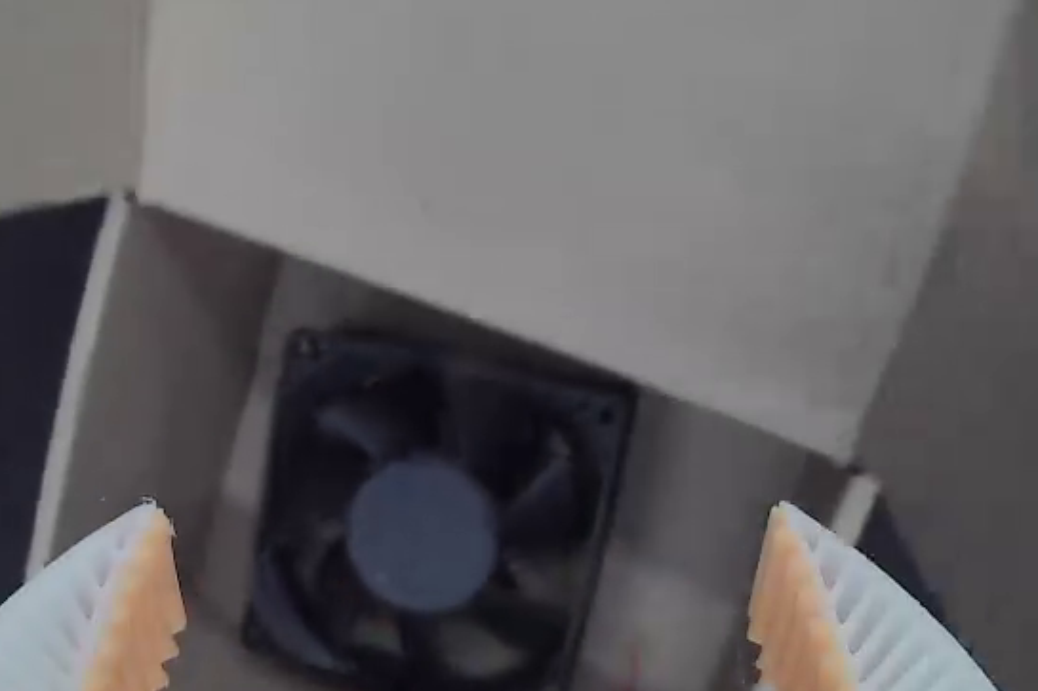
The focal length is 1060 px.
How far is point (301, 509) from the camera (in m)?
0.286
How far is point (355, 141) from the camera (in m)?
0.195
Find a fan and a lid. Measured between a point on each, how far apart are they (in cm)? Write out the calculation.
Fan: at (431, 539), depth ~ 27.3 cm
Lid: at (574, 120), depth ~ 17.9 cm
Gap in the image plane ~ 9.2 cm
Depth gap = 27.3 - 17.9 = 9.4 cm
Total distance = sqrt(gap in the image plane**2 + depth gap**2) = sqrt(9.2**2 + 9.4**2) = 13.2 cm
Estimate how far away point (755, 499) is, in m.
0.278
